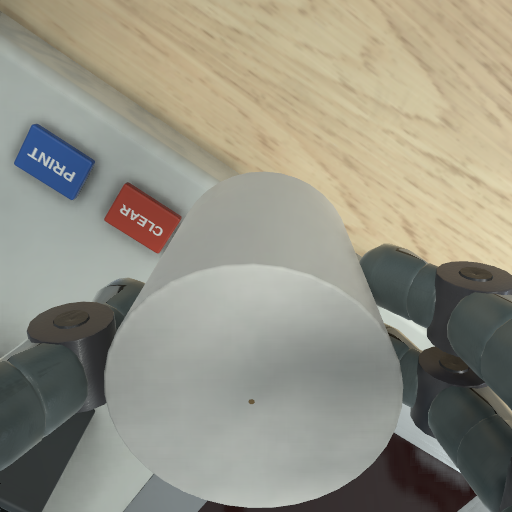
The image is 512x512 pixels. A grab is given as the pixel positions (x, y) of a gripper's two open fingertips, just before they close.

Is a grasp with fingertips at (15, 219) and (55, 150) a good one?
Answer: No

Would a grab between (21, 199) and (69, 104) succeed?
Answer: Yes

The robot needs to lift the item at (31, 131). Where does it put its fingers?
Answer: [[38, 198], [76, 123]]

